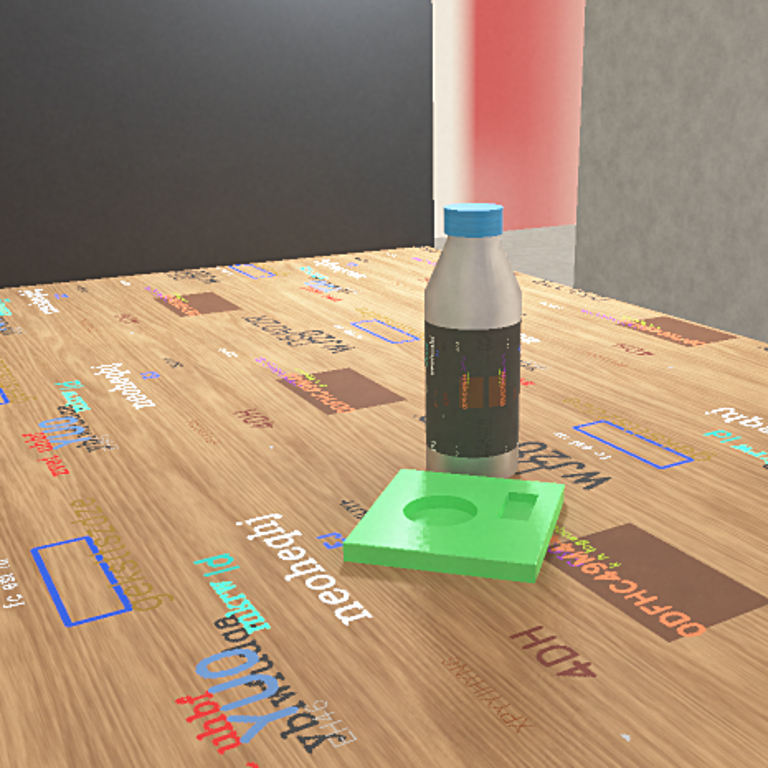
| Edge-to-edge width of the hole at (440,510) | 4 cm |
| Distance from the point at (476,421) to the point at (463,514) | 5 cm |
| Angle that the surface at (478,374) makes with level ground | 90° |
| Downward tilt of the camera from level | 17° |
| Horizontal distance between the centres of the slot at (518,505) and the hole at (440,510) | 4 cm |
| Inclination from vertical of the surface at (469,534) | 90° |
